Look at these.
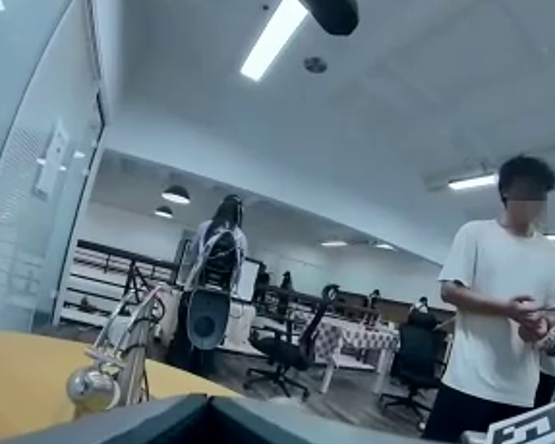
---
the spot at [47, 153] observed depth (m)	1.41
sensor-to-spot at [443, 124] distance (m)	3.96
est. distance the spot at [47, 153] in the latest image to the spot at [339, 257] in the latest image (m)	4.68
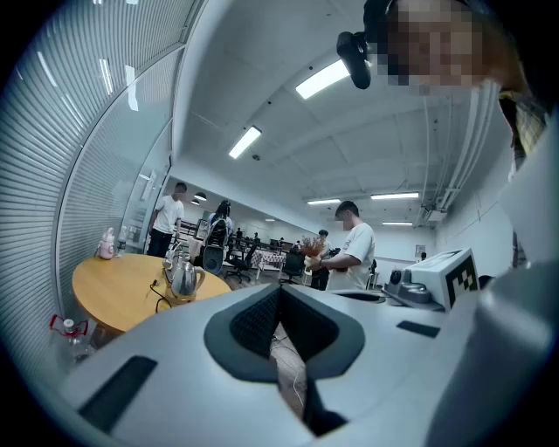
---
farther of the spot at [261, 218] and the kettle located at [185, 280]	spot at [261, 218]
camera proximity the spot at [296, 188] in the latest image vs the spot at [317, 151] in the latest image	spot at [317, 151] in the latest image
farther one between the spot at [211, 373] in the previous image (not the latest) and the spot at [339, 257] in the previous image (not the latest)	spot at [339, 257] in the previous image (not the latest)
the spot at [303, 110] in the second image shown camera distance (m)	2.18
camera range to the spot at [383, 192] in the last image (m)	4.06
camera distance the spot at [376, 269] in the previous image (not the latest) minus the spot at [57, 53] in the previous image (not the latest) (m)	4.27
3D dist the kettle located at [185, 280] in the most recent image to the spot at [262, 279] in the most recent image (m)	3.44
